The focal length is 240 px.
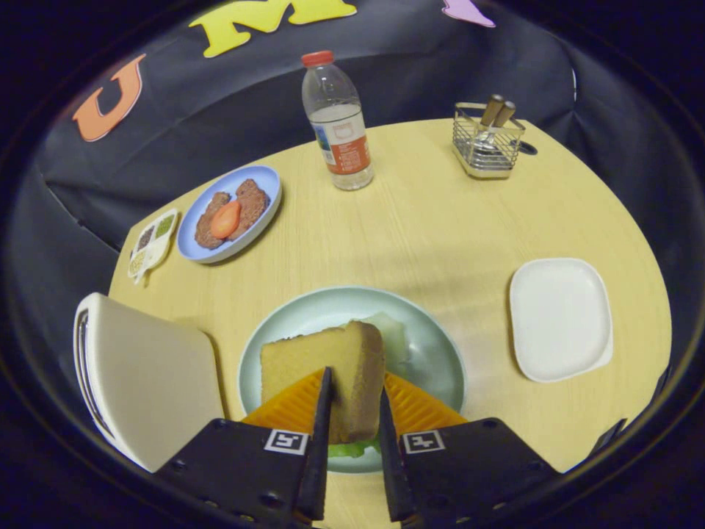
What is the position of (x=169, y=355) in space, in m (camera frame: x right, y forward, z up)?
(-0.170, 0.150, -0.095)

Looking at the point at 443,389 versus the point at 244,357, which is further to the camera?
the point at 244,357

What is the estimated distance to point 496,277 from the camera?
0.709 ft

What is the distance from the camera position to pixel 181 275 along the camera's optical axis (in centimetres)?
31.0

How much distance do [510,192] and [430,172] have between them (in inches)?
5.06

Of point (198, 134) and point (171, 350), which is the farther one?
point (198, 134)

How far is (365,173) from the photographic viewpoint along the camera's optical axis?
0.303 m

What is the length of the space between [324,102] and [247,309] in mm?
282

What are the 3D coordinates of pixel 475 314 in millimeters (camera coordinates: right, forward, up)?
(118, 201, -55)

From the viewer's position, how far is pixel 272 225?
1.058 feet

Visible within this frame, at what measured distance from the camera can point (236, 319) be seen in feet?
0.819

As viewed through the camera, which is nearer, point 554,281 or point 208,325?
point 554,281

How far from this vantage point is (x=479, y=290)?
0.213 metres

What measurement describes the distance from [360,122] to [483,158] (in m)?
0.179

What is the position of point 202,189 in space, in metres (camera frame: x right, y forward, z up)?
(-0.349, 0.440, 0.202)

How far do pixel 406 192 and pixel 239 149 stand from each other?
472mm

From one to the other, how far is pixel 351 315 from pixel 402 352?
0.062m

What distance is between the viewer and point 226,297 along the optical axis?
0.269 metres

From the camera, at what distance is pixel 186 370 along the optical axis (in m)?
0.163

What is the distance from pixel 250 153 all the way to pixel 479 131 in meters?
0.540

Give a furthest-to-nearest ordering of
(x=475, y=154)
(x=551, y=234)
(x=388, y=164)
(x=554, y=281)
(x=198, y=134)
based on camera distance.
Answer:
(x=198, y=134), (x=388, y=164), (x=475, y=154), (x=551, y=234), (x=554, y=281)

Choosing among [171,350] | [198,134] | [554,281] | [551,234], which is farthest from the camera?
[198,134]

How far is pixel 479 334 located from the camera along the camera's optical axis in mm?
189
